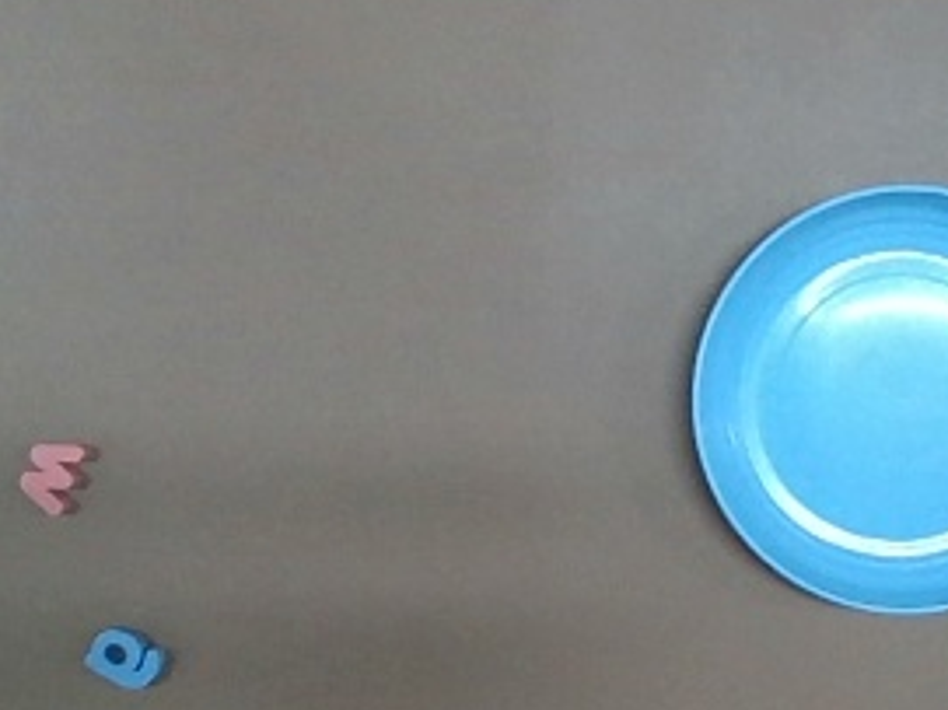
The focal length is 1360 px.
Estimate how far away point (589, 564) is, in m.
0.648
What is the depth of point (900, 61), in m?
0.640
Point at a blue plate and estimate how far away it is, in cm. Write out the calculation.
Pixel: (911, 372)
Edge pixels: (907, 187), (907, 613)
Span in the image = 613 − 187 = 426 px
True span ≈ 19.7 cm
Distance from the camera = focal length × true span ÷ span in the image = 1360 × 19.7 ÷ 426 = 62.9 cm
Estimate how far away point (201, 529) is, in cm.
64.7
